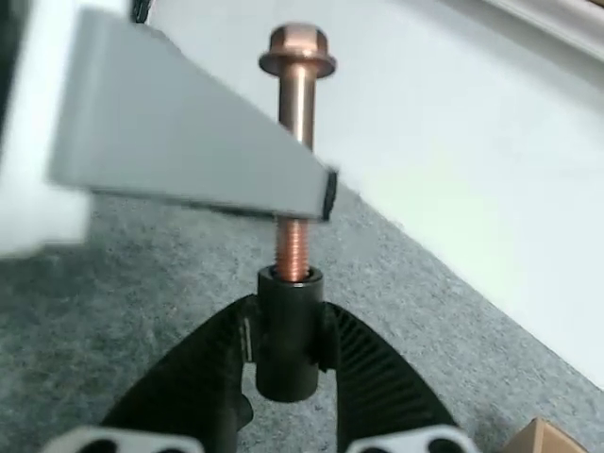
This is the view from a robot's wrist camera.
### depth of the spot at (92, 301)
9.6 in

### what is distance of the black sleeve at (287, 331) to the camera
4.6 in

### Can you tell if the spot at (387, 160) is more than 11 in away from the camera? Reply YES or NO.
YES

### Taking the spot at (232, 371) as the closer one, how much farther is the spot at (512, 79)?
12.0 in

